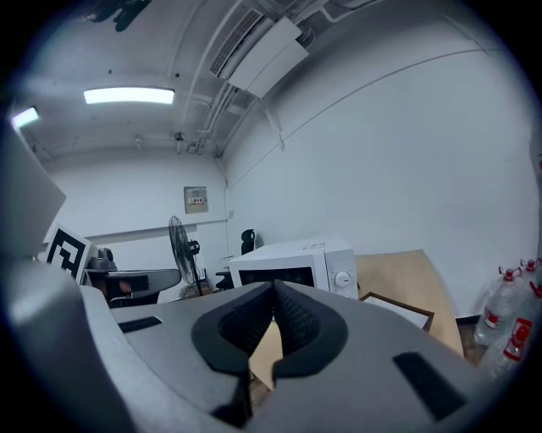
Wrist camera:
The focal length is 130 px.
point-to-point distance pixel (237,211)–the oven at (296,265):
2.4 meters
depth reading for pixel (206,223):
2.6 meters
